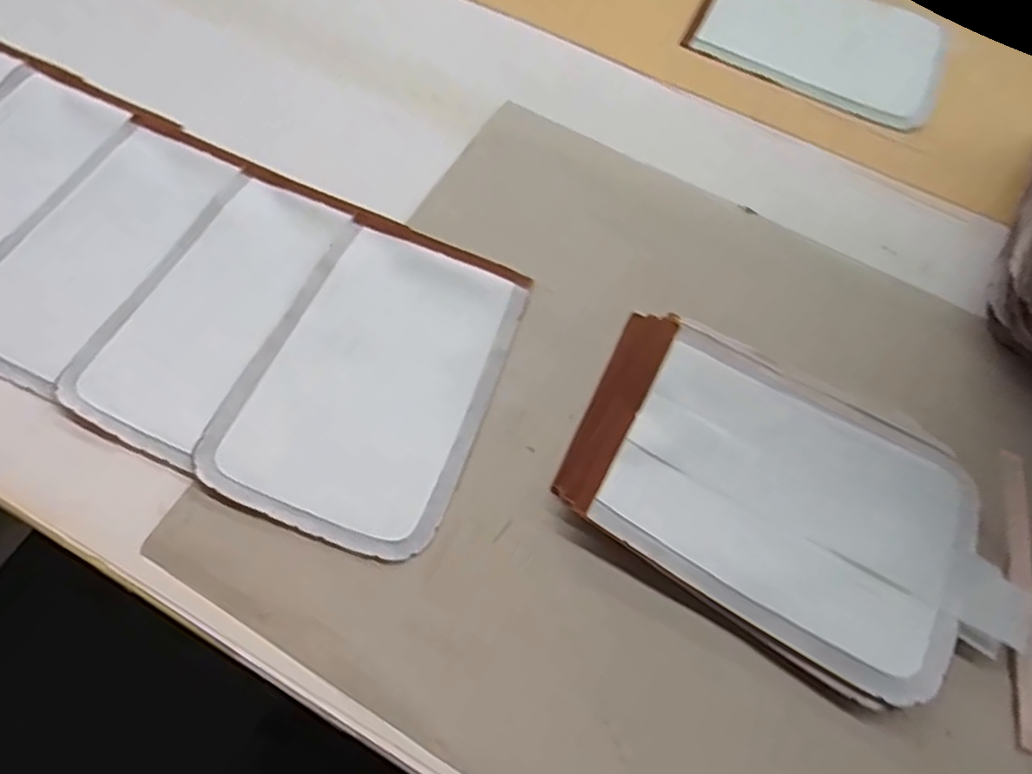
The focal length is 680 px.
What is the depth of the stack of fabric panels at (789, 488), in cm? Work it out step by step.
Edge pixels: (579, 422), (961, 604)
Actual size ~ 22.3 cm
Apparent size = sqrt((961 - 579)**2 + (604 - 422)**2) = 423 px
Depth = focal length * actual size / apparent size = 680 * 22.3 / 423 = 35.8 cm
